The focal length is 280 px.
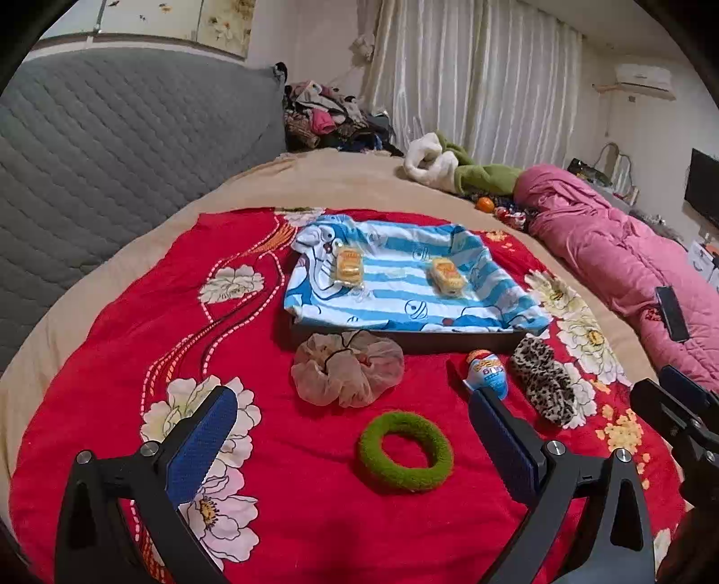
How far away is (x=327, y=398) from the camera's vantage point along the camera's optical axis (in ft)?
0.770

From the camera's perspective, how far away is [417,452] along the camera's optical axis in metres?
0.219

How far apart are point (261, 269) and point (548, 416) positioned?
1.441 feet

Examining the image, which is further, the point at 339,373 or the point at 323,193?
the point at 323,193

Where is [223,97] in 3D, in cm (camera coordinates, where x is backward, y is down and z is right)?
(-79.7, -86.2, -53.9)

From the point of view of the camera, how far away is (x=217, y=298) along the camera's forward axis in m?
0.351

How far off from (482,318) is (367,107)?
2566 mm

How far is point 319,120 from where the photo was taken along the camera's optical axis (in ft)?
4.913

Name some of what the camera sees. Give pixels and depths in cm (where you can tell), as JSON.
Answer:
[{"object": "blanket", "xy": [315, 517], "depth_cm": 16.3}, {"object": "cloth", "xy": [405, 288], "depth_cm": 42.0}, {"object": "ring", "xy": [405, 452]}, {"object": "headboard", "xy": [113, 157]}]

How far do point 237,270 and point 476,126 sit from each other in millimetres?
2717

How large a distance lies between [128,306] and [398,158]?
5.279 ft

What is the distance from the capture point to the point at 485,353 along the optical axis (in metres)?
0.276

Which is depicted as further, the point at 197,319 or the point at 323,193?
the point at 323,193

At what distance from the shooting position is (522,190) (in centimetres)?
77.7

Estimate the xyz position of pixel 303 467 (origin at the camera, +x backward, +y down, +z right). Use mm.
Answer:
(-200, 132, -43)

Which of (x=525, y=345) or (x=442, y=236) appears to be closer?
(x=525, y=345)

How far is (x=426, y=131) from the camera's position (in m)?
2.154

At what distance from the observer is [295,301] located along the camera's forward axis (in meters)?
0.318
